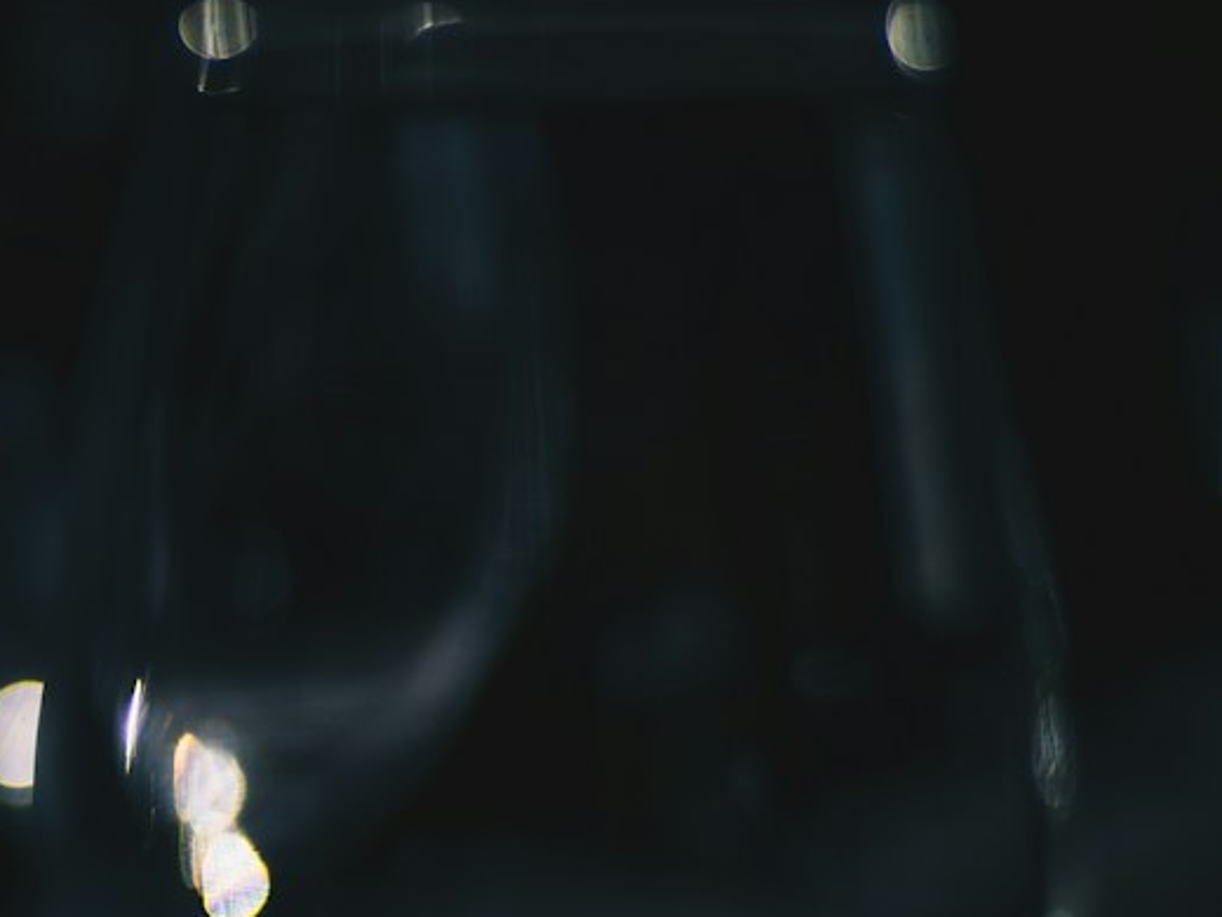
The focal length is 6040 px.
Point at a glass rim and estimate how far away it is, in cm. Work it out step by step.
Location: (569, 43)
Edge pixels: (175, 36), (950, 43)
Size in pixels = sqrt((950 - 175)^2 + (43 - 36)^2) = 775 px
Actual size ≈ 6.9 cm
Distance from the camera = focal length * actual size / size in pixels = 6040 * 6.9 / 775 = 53.8 cm
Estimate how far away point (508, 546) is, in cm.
55.2
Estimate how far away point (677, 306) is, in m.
0.538
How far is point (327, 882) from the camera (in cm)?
54.8
